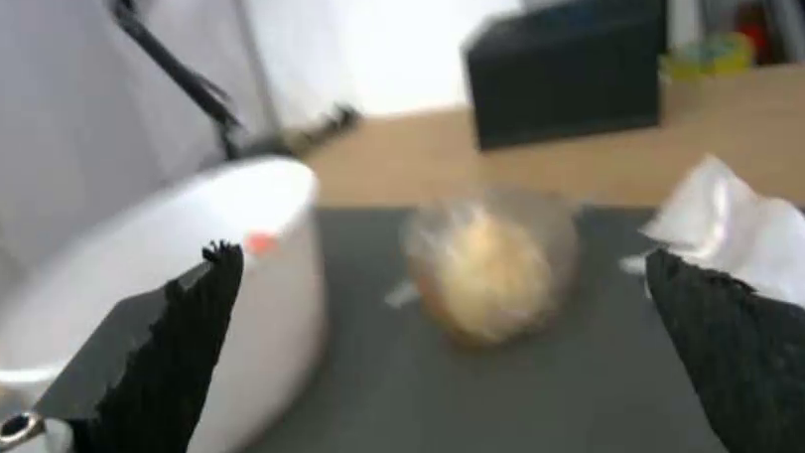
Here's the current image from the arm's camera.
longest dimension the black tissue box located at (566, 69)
19.4cm
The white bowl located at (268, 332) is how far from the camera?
30.0cm
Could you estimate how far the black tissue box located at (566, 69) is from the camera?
51.1cm
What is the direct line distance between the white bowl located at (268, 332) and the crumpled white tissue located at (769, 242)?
29.9cm
